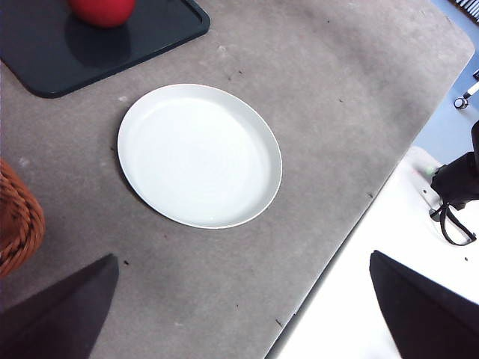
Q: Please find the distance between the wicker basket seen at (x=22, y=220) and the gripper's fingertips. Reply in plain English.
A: The separation between the fingertips and the wicker basket seen at (x=22, y=220) measures 19.9 cm.
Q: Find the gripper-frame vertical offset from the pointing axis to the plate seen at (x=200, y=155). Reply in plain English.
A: The TCP, moving up or down in the gripper's own frame to center on the plate seen at (x=200, y=155), needs to go 4.0 cm down.
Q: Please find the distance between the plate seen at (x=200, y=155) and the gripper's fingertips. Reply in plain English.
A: The separation between the fingertips and the plate seen at (x=200, y=155) measures 28.2 cm.
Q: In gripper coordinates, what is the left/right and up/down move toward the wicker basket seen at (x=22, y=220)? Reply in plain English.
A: Aligning the claw with the wicker basket seen at (x=22, y=220) in the gripper's own frame takes 15.9 cm left and 4.1 cm down.
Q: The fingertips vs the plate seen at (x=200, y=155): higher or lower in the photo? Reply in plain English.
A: The fingertips are lower in the photo.
